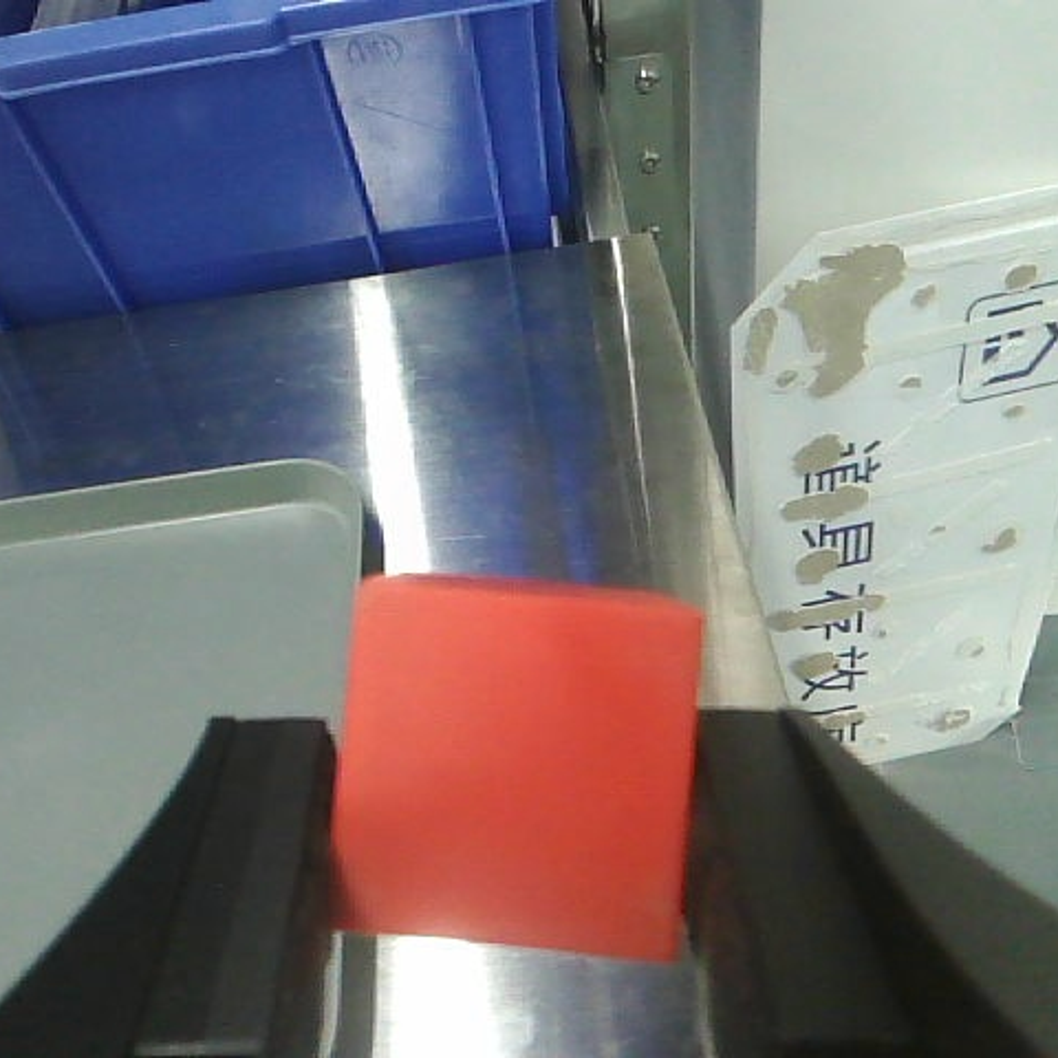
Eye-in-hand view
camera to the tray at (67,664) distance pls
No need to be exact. 0.38 m
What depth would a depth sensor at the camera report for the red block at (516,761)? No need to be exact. 0.10 m
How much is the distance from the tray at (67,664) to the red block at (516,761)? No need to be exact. 0.33 m
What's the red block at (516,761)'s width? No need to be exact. 0.03 m
